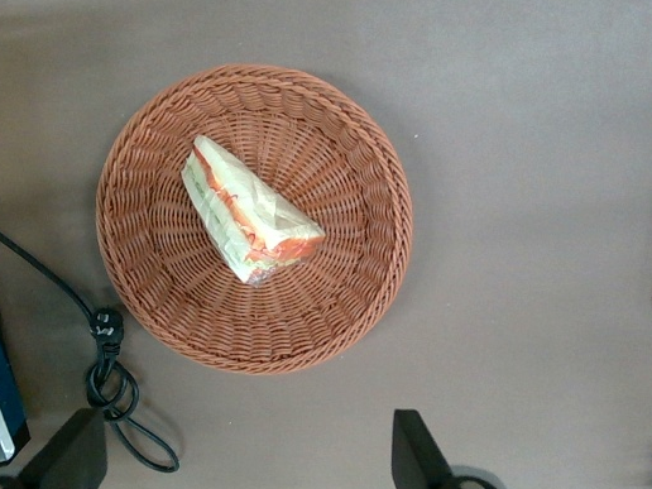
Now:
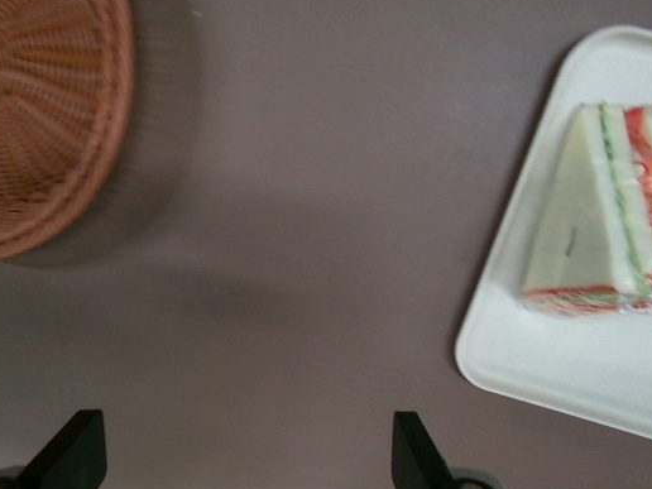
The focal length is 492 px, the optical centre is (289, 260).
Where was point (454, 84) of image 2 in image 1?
[621, 123]
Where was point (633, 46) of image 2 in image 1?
out of view
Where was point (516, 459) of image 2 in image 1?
out of view
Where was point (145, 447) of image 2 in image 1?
[441, 449]
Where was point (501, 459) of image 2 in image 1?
out of view
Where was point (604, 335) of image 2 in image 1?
out of view
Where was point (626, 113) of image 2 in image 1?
out of view
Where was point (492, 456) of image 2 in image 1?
out of view
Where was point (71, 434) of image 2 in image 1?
on the gripper
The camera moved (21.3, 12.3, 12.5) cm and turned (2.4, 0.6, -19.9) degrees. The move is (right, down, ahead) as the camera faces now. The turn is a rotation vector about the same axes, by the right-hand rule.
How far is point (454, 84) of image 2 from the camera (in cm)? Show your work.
In image 1: (621, 123)
Lens distortion: small
Without the rotation = (621, 123) rotated by (-2.4, -0.6, 19.9) degrees = (635, 264)
Disparity in x = 635 − 454 = 181 px
Pixels from centre = 635 − 289 = 346 px
Depth = (focal length × move right − pixels from centre × move ahead) / disparity = (492 × 21.3 − 346 × 12.5) / 181 = (10479.6 − 4325) / 181 = 6154.6 / 181 = 34.0 cm
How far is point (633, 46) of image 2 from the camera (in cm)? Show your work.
In image 1: out of view, so can't triangulate
Estimated depth ≈ 31.4 cm
